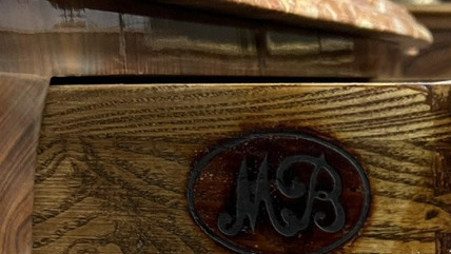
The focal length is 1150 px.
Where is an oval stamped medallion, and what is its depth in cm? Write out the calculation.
Position in the image: (278, 195)
Edge pixels: (188, 191), (369, 199)
Size in the image = √((369 − 188)² + (199 − 191)²) = 181 px
Physical size ≈ 5.8 cm
Distance = focal length × physical size / size in the image = 1150 × 5.8 / 181 = 36.9 cm
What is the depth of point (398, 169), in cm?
36.2
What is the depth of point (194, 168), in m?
0.37
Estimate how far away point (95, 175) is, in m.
0.38
